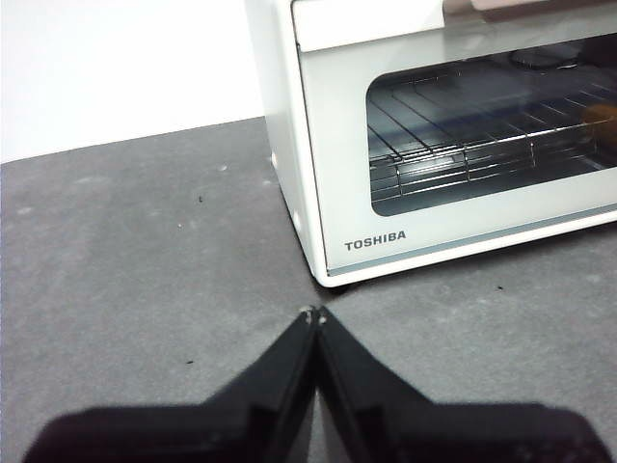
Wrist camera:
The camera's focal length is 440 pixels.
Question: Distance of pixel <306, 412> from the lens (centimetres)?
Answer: approx. 10.3 centimetres

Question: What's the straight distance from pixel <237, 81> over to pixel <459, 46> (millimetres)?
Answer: approx. 513 millimetres

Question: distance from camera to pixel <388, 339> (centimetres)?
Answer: approx. 27.8 centimetres

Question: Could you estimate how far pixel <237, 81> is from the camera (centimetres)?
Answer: approx. 67.8 centimetres

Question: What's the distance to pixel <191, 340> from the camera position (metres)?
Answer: approx. 0.298 metres

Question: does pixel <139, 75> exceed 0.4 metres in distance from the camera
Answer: yes

